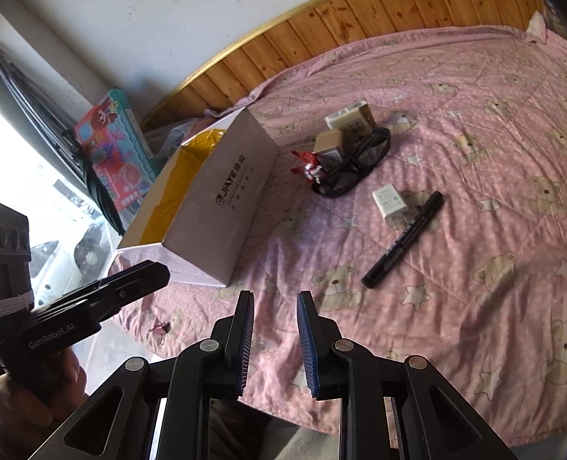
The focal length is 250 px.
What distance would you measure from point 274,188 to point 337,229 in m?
0.17

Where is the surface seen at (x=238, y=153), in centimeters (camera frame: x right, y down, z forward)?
(-7.5, -13.0, 39.6)

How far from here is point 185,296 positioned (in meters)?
0.40

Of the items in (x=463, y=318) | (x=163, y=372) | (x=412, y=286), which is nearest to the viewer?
(x=163, y=372)

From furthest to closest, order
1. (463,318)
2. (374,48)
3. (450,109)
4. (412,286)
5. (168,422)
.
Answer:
(374,48) → (450,109) → (412,286) → (463,318) → (168,422)

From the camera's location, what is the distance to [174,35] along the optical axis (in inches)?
23.82

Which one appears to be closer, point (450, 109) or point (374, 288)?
point (374, 288)

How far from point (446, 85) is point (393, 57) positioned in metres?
0.25

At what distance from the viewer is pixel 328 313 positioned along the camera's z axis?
24.2cm

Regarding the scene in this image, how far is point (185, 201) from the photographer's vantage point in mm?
306

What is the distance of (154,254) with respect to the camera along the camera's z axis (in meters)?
0.32

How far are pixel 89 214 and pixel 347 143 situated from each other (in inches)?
196.62

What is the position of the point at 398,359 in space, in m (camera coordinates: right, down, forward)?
(0.101, 0.111, 0.176)

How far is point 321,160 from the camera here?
1.161 ft

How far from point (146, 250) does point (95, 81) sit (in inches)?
43.13

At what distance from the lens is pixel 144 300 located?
17.84 inches

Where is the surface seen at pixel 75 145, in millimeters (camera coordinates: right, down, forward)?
(-939, -395, 770)

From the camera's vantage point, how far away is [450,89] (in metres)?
0.32

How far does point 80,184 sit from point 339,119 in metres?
1.28

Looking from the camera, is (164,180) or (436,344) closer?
(436,344)

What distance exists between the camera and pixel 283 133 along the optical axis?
21.20 inches

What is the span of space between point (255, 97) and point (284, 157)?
0.44m
